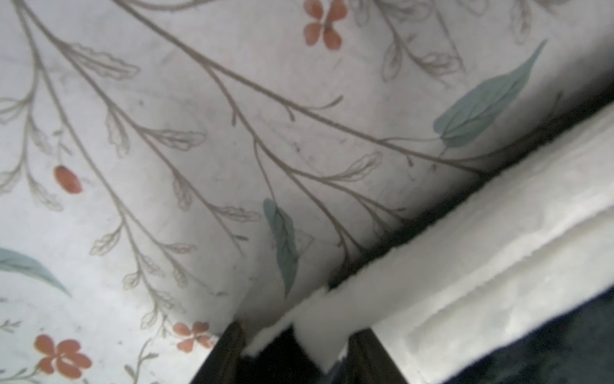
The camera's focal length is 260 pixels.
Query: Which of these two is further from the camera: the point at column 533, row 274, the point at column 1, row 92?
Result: point at column 533, row 274
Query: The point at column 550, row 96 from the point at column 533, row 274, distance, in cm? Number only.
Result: 5.4
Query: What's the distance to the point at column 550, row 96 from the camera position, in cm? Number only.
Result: 8.1
